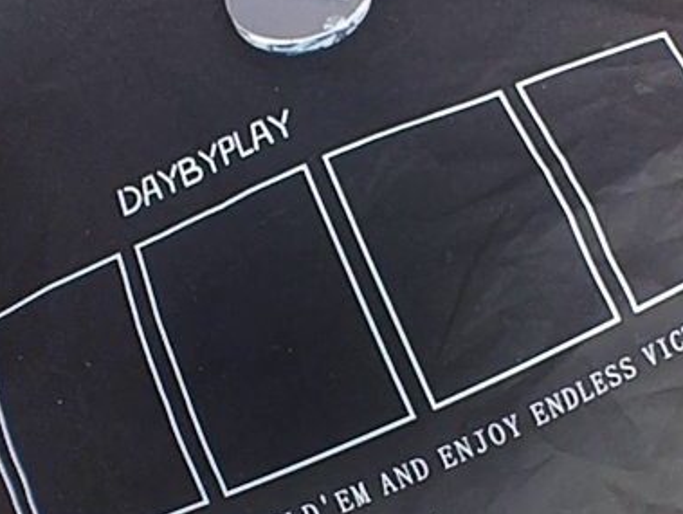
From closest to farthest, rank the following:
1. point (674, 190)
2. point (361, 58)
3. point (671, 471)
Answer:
point (671, 471) → point (674, 190) → point (361, 58)

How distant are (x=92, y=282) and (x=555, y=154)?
176mm

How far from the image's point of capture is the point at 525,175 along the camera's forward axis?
208mm

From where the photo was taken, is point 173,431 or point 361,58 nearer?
point 173,431

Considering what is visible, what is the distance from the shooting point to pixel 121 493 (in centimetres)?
19.8

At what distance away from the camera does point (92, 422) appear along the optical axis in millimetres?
205

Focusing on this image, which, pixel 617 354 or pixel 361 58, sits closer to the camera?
pixel 617 354

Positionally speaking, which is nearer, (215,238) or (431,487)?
(431,487)

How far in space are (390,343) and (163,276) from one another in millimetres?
84

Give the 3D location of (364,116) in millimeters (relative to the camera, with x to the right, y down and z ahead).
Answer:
(8, -51, 220)

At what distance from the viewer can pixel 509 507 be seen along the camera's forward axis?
183 millimetres

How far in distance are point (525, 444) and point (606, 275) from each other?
0.064m

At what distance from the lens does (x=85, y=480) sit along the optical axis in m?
0.200

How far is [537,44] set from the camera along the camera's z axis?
0.724 feet

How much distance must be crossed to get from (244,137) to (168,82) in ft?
0.143

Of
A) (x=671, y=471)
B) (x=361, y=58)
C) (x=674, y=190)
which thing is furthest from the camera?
(x=361, y=58)

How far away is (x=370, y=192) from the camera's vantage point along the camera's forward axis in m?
0.213

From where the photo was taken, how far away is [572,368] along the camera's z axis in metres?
0.191

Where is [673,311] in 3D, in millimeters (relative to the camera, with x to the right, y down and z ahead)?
(115, 18, 191)

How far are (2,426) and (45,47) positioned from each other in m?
0.161

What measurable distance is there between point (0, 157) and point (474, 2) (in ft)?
0.679

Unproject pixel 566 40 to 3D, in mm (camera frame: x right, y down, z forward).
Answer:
(86, -86, 220)

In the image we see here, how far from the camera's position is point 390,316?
0.663ft
